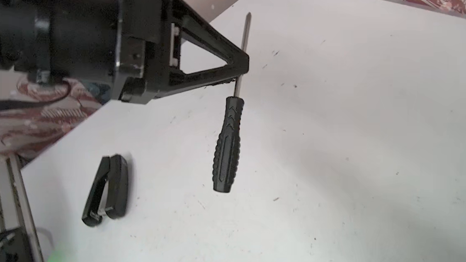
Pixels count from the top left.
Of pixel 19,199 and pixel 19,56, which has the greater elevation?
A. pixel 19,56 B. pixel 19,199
A
